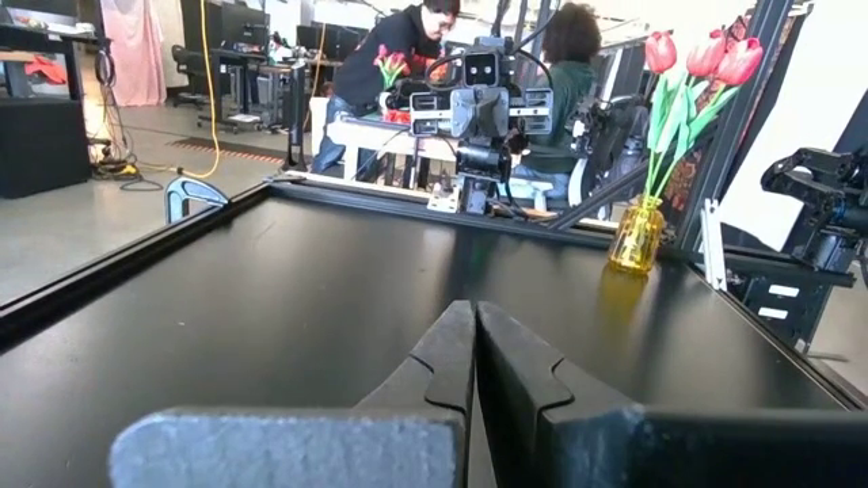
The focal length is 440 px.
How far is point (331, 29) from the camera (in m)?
4.610
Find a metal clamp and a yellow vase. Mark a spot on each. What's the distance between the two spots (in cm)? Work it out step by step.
Metal clamp: at (185, 190), depth ≈ 63.0 cm
Yellow vase: at (634, 246), depth ≈ 64.3 cm
Difference in the image plane ≈ 65.8 cm
Depth difference = 64.3 - 63.0 = 1.3 cm
Straight-line distance = √(difference in the image plane² + depth difference²) = √(65.8² + 1.3²) = 65.8 cm
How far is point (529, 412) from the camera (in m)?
0.065
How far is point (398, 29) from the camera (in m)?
2.027
